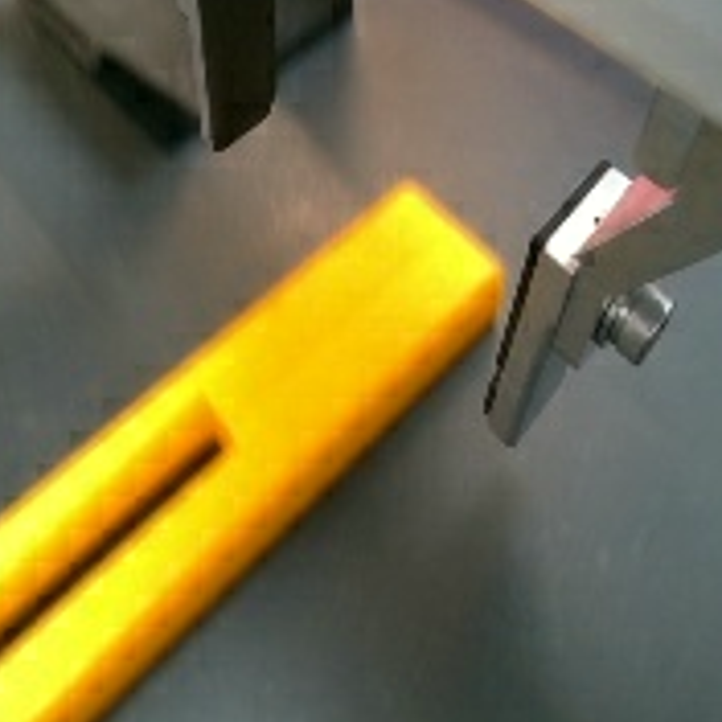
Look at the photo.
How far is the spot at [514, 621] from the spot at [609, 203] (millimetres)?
71 mm
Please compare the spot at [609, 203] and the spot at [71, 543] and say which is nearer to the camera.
The spot at [609, 203]
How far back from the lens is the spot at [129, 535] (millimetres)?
148 mm
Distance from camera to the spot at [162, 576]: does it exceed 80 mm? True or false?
True
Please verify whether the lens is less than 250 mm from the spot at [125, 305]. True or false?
True
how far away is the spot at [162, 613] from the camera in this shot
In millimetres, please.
127 mm
